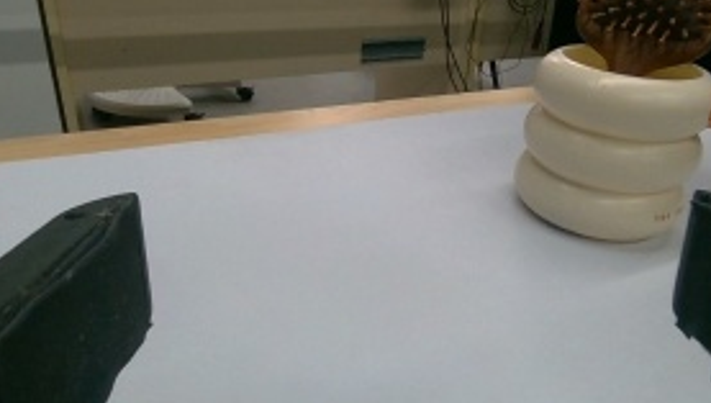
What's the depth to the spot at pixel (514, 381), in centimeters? I'd say 23.8cm.
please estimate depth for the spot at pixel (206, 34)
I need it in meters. I'd estimate 1.414m.
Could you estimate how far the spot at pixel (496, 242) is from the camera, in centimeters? 33.0cm.
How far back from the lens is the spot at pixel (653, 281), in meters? About 0.306m.
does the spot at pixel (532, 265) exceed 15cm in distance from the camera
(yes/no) yes
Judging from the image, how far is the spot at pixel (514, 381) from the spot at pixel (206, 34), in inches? That's roughly 53.4in.
